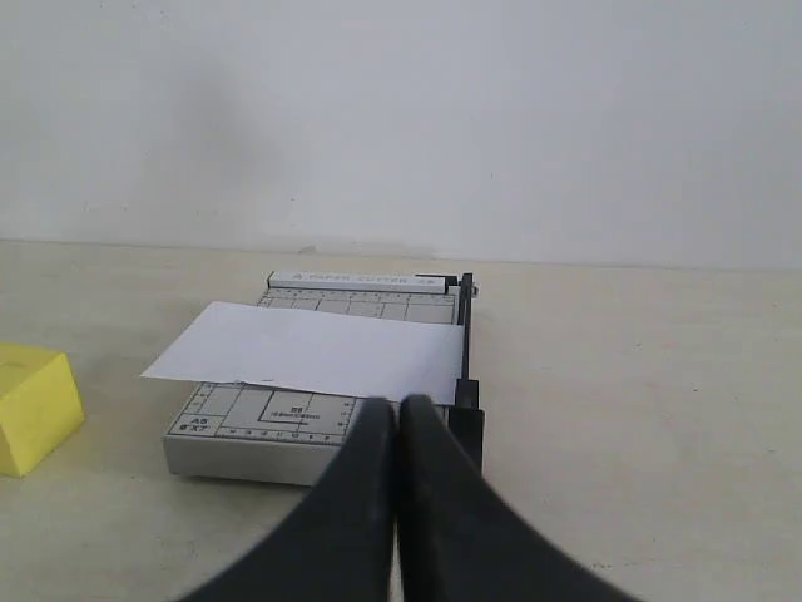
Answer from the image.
Question: What lateral offset do the fingertips have to make up to be aligned with the paper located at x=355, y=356?
Answer: Left: 0.029 meters

Question: How far ahead, along the approach direction, is the paper from the gripper fingers?
Answer: 0.314 meters

Question: Which side would I find the cube on relative to my fingers, left or right?
Answer: Left

